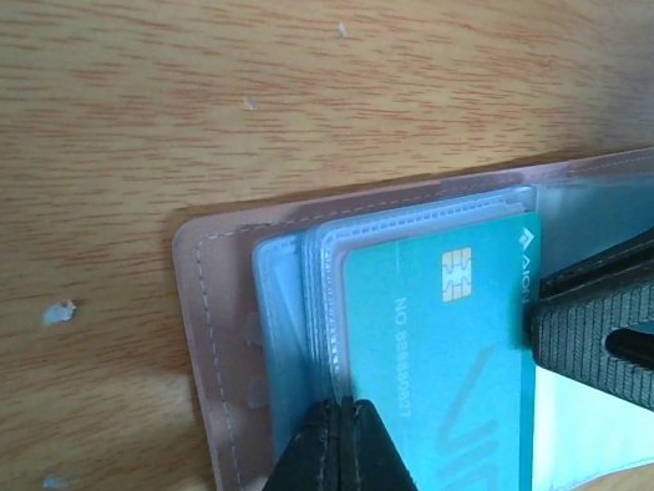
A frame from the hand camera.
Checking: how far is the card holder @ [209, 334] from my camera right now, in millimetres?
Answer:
89 millimetres
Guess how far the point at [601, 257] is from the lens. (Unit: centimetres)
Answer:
11.4 centimetres
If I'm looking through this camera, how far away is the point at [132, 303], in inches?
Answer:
3.2 inches
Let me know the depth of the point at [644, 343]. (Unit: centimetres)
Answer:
10.8 centimetres
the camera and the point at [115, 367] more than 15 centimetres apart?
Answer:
nope
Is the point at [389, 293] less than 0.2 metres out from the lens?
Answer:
yep
